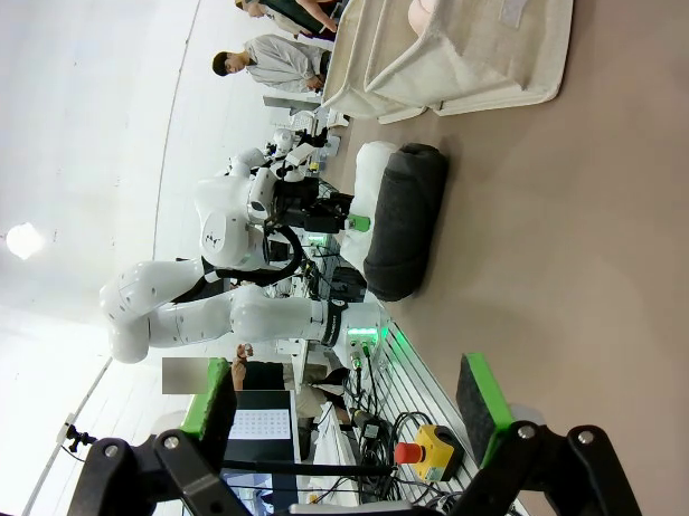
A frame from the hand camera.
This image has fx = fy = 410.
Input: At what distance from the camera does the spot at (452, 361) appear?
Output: 0.432 meters.
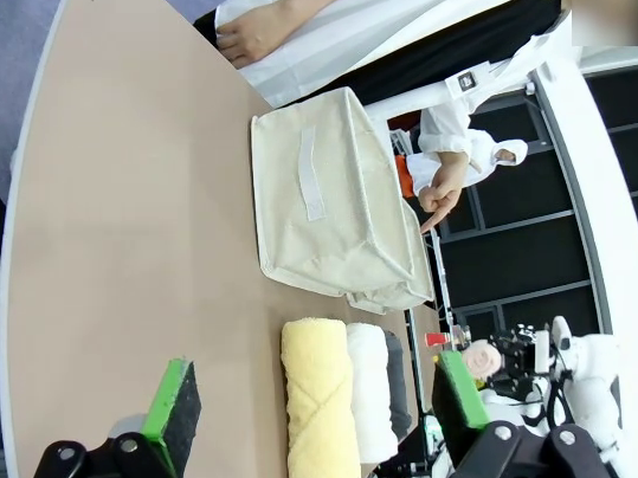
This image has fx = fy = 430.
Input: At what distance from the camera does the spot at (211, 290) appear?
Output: 0.388 meters.
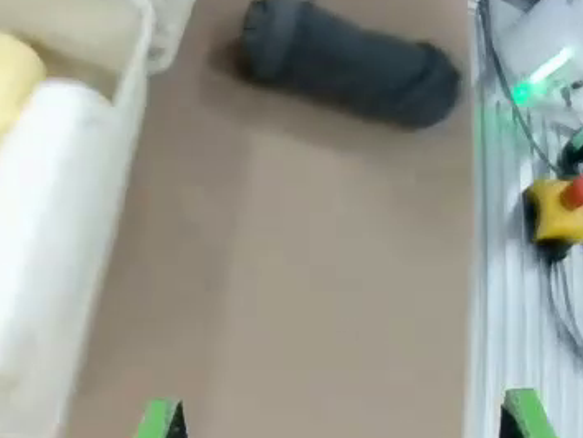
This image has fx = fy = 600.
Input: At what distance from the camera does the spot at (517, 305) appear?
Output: 0.716 meters.
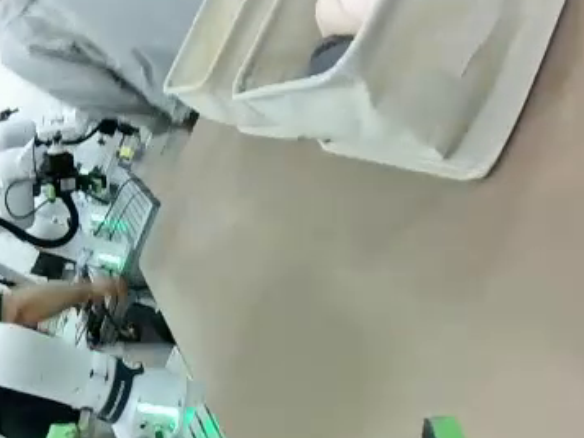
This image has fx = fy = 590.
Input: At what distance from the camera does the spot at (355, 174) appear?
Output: 0.565 meters.
